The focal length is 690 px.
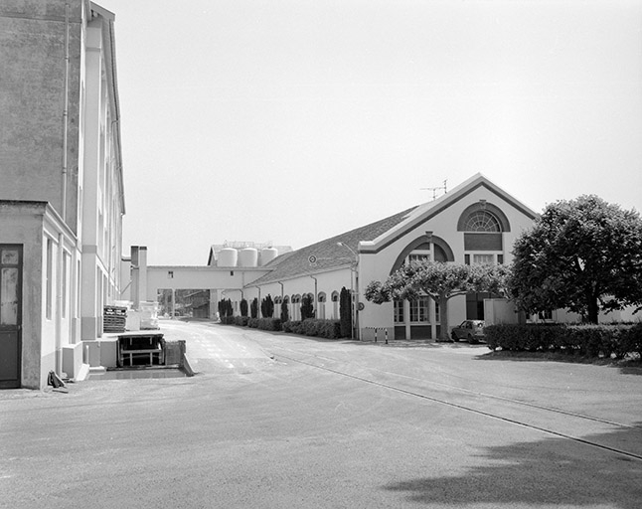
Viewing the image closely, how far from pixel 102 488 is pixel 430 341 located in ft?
106

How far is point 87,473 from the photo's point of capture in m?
7.36

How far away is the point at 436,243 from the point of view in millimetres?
40844

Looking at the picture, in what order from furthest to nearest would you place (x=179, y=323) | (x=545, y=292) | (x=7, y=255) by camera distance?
(x=179, y=323) → (x=545, y=292) → (x=7, y=255)

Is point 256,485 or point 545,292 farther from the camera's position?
point 545,292

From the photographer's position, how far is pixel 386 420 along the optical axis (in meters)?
11.0

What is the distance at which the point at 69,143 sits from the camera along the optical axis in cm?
2058

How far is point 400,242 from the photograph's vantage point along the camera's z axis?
40.2m

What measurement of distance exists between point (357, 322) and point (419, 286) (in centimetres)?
586

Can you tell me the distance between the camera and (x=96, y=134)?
906 inches

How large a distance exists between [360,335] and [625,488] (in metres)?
32.5

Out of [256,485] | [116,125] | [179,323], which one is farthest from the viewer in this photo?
[179,323]

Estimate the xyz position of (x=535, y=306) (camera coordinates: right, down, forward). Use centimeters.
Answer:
(803, 196, 2570)

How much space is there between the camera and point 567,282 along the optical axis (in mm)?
24859

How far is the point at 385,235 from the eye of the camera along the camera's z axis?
39750 millimetres

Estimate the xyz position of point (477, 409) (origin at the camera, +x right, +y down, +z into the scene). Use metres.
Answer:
(2.79, 2.76, 12.23)

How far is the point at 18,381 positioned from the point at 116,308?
49.6ft

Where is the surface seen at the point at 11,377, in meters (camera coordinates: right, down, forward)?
(-6.49, 2.57, 14.37)

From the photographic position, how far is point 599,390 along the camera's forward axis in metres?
14.9

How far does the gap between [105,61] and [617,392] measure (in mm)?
20995

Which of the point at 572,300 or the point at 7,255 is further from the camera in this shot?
the point at 572,300

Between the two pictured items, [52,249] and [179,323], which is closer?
[52,249]

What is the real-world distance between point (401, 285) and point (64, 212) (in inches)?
793
